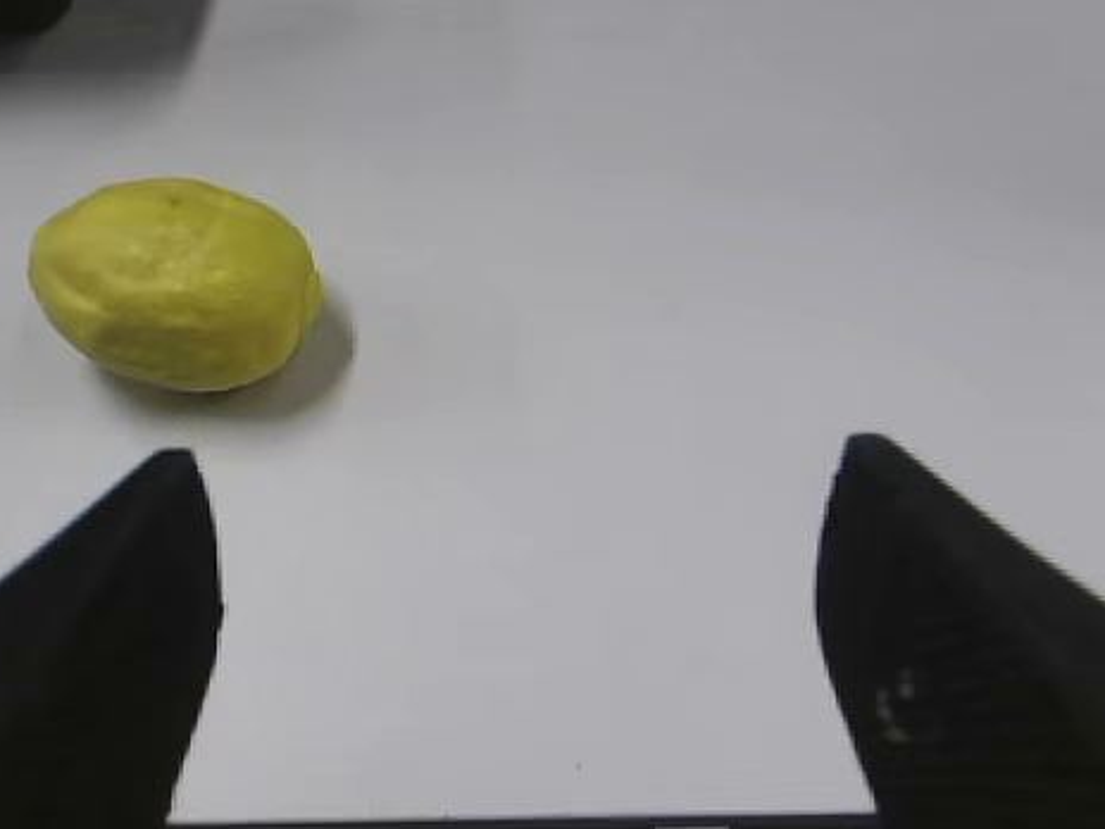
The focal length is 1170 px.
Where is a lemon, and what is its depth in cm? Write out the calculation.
Pixel: (175, 284)
Edges: (36, 238), (310, 329)
Apparent size = √((310 - 36)² + (329 - 238)²) = 289 px
True size ≈ 8.4 cm
Distance = focal length × true size / apparent size = 1170 × 8.4 / 289 = 34.0 cm
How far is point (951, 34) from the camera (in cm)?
48.5
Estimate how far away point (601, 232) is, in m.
0.423
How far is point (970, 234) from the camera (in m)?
0.421
